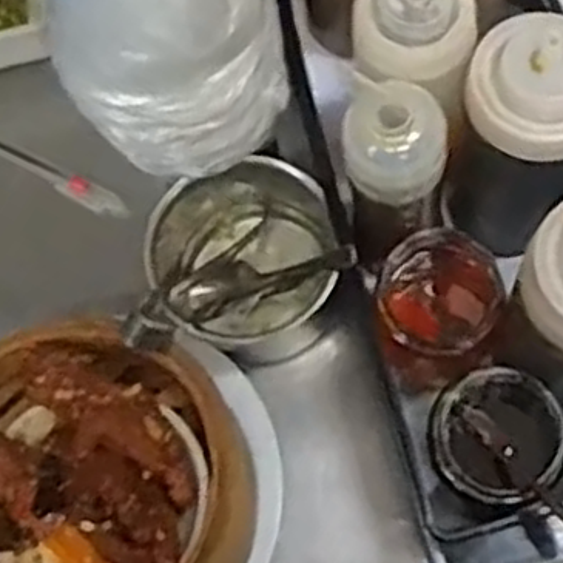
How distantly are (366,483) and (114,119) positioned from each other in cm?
24.7

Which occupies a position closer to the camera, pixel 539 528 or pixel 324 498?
pixel 539 528

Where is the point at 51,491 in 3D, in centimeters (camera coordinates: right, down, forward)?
(-10.4, 9.5, 49.0)

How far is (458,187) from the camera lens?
578mm

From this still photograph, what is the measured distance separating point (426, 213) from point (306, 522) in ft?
0.60

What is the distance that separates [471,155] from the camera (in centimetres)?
57.2

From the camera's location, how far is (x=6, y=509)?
500mm

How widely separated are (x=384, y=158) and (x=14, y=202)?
28.0 cm

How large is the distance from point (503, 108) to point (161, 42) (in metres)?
0.16

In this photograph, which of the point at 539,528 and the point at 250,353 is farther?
the point at 250,353

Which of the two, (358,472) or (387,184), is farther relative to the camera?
(358,472)

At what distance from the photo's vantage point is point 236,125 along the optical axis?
0.49 meters

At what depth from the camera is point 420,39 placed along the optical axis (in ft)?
1.52

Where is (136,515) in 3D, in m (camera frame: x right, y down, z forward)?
(-0.064, 0.104, 0.478)

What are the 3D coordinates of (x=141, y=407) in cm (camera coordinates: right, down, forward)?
(-6.6, 5.9, 50.0)

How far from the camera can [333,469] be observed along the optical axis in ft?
1.90

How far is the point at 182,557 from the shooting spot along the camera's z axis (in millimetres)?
484

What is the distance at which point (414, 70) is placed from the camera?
0.47 meters

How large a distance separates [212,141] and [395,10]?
10.8 cm

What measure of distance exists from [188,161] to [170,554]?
7.22 inches

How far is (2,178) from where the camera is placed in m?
0.65
